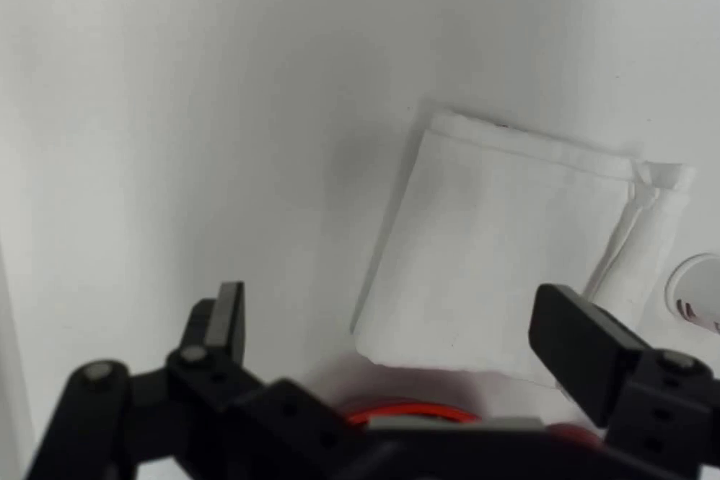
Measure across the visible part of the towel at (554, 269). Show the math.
True size ≈ 17.7 cm
Edge pixels: (390, 232), (650, 291)
Size in the image = √((650 - 390)² + (291 - 232)²) = 267 px
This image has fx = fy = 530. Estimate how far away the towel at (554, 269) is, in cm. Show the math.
Distance from the camera = focal length × true size / size in the image = 530 × 17.7 / 267 = 35.1 cm
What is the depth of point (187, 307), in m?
0.326
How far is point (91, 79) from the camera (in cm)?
28.5
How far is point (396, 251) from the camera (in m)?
0.324
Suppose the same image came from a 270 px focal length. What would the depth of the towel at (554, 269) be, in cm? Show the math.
Distance from the camera = focal length × true size / size in the image = 270 × 17.7 / 267 = 17.9 cm
